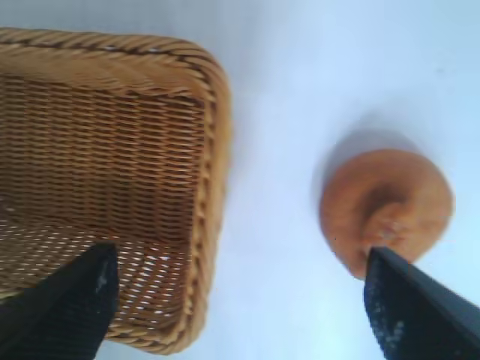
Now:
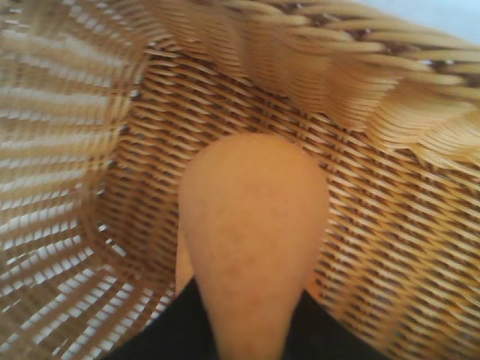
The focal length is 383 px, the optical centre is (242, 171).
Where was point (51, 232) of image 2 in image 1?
out of view
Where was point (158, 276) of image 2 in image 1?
[34, 217]
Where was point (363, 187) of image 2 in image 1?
[121, 123]
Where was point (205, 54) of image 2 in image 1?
[11, 72]
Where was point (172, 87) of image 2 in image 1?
[6, 97]
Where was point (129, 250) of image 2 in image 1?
[15, 207]
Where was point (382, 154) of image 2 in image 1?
[125, 100]
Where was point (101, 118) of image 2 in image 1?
out of view
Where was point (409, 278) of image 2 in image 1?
[162, 170]
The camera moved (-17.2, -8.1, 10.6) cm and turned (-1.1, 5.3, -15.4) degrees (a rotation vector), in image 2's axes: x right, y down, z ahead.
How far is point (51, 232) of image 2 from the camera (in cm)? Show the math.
Match in image 1: out of view, so can't triangulate
Depth by eye ≈ 21.2 cm
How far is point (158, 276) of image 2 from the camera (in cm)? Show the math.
Match in image 1: (34, 217)
Lens distortion: small
Without the rotation = (34, 217) rotated by (1.1, -5.3, 15.4) degrees = (-18, 147)
Shift in x = -18 - 158 = -176 px
Pixels from centre = -18 - 242 = -260 px
Depth = (focal length × move right - pixels from centre × move ahead) / shift = (383 × (-17.2) - (-260) × 10.6) / (-176) = (-6587.6 - (-2756)) / (-176) = -3831.6 / (-176) = 21.8 cm
